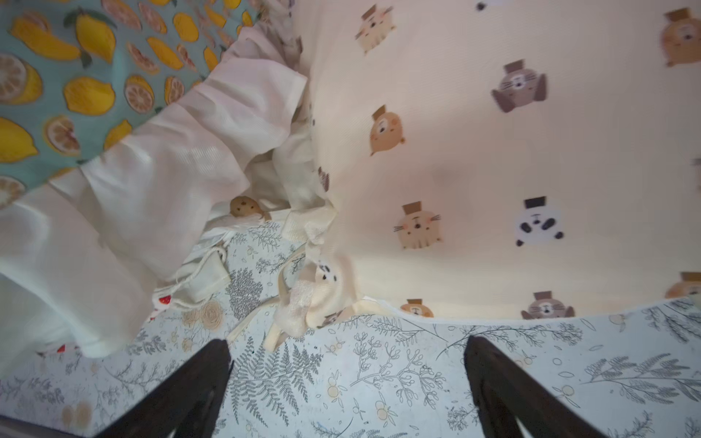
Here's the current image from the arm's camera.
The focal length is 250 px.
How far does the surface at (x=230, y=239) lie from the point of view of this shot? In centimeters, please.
Approximately 34.8 centimeters.

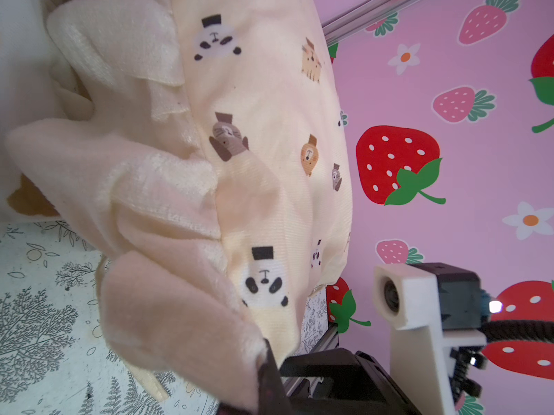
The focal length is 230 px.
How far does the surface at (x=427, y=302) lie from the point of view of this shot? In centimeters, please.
Approximately 13.2 centimeters.

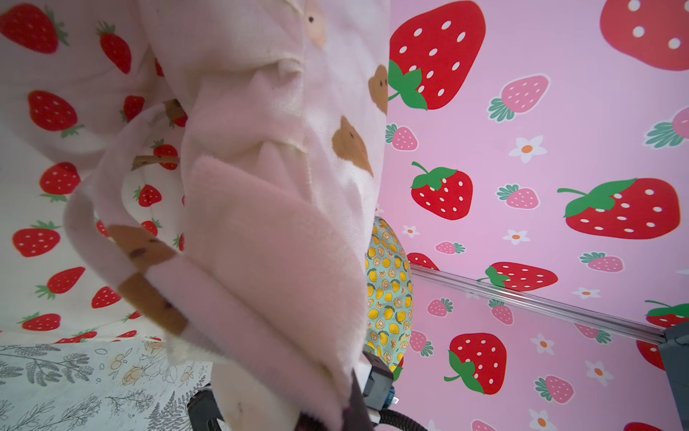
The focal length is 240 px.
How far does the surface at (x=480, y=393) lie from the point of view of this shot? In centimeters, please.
Approximately 72.9 centimeters.

